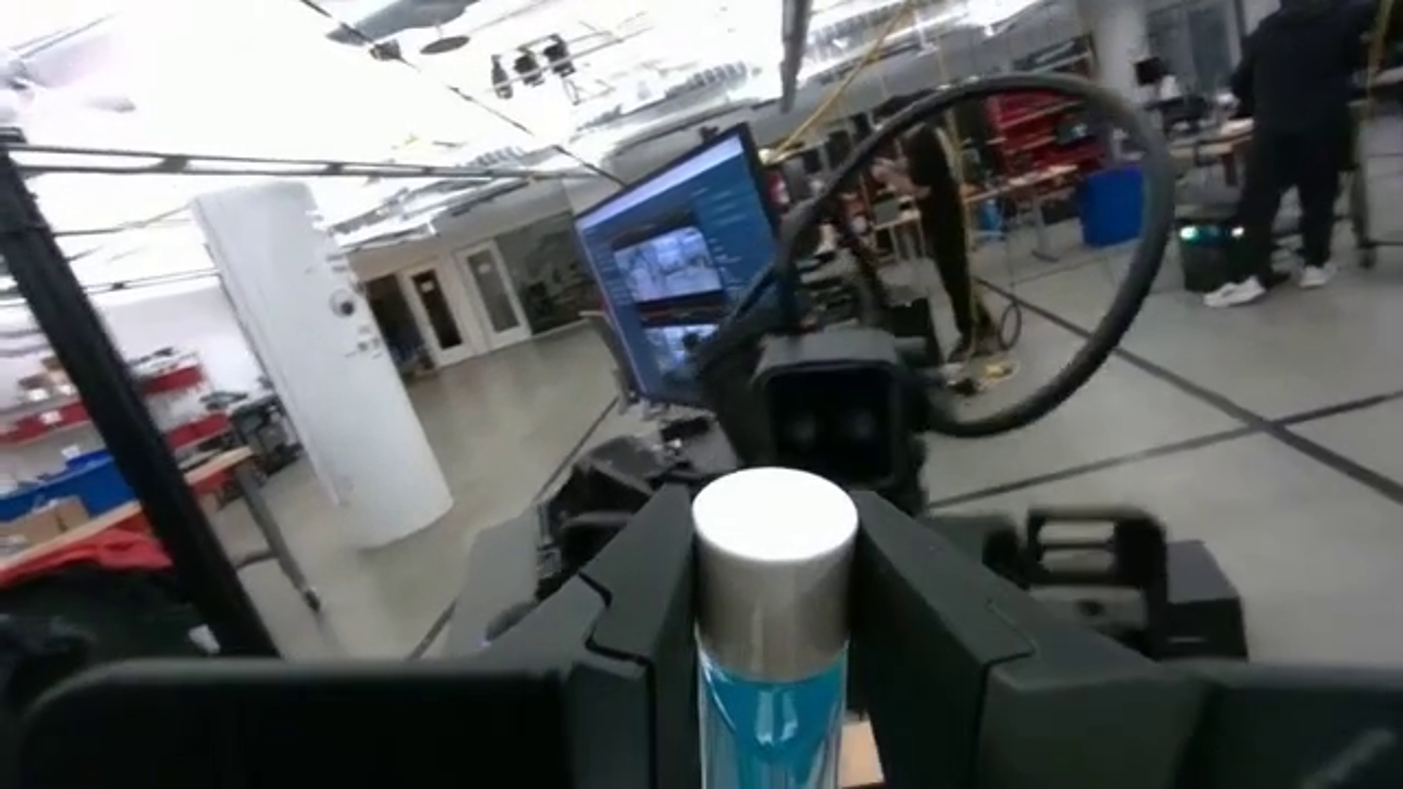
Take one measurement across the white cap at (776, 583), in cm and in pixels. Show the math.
Real span ≈ 2.8 cm
Edge pixels: (776, 467), (776, 680)
Span in pixels = 680 - 467 = 213 px
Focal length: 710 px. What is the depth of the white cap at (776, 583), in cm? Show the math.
Depth = focal length * real span / span in pixels = 710 * 2.8 / 213 = 9.3 cm
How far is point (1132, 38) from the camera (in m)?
5.350
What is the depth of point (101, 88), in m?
3.548
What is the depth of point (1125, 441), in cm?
297.5
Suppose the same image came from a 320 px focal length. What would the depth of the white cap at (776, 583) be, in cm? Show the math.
Depth = focal length * real span / span in pixels = 320 * 2.8 / 213 = 4.2 cm
